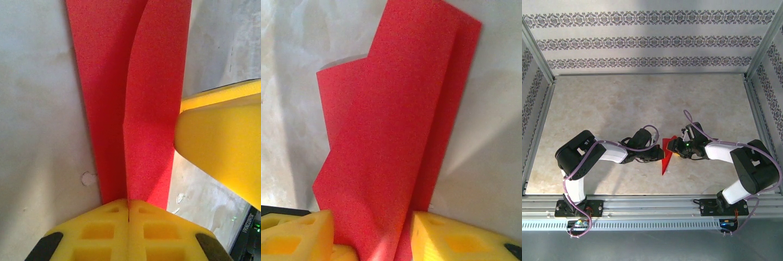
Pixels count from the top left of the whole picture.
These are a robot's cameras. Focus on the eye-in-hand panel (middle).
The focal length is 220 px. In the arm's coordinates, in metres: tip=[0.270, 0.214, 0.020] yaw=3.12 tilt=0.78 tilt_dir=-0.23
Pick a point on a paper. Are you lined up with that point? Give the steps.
Paper: at (389, 141)
Spot straight below the gripper: (378, 218)
Gap right in the image ≈ 0.004 m
Gap up in the image ≈ 0.035 m
Image right, in the arm's axes = (cos(yaw), sin(yaw)) = (cos(3.12), sin(3.12)) = (-1.000, 0.022)
Image up, in the arm's axes = (-sin(yaw), cos(yaw)) = (-0.022, -1.000)
Move = gap right × image right + gap up × image up = 0.004 × (-1.000, 0.022) + 0.035 × (-0.022, -1.000) = (-0.005, -0.035) m
Goal = tip + move = (0.270, 0.214) + (-0.005, -0.035) = (0.265, 0.179) m
Length of the move = √((-0.005)² + (-0.035)²) = 0.035 m
Lined up (within 0.02 m)? 0.035 ≥ 0.02, so no
